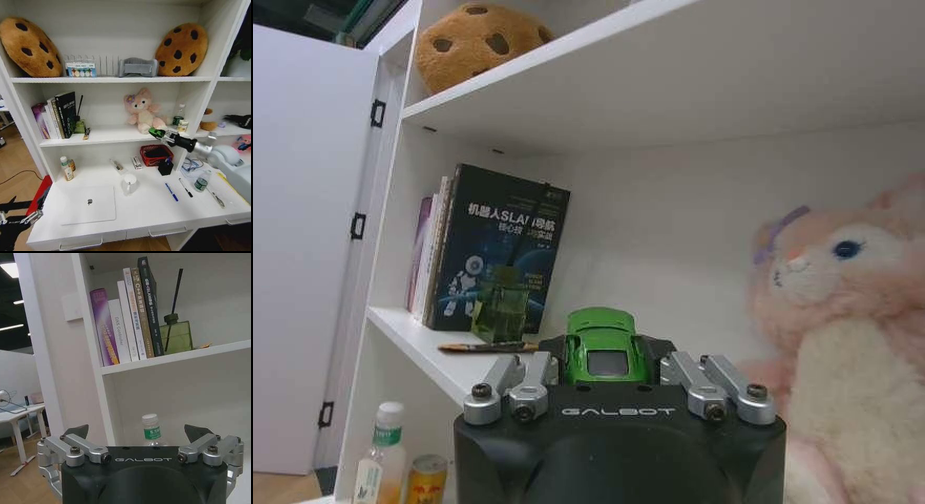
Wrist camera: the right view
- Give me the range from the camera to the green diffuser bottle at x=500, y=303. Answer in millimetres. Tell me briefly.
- Looking through the camera, the green diffuser bottle at x=500, y=303 is about 619 mm away.
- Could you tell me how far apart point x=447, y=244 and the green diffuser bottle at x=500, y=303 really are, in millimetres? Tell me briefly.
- The distance of point x=447, y=244 from the green diffuser bottle at x=500, y=303 is about 129 mm.
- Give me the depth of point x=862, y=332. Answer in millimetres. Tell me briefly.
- The distance between the lens and point x=862, y=332 is 309 mm.
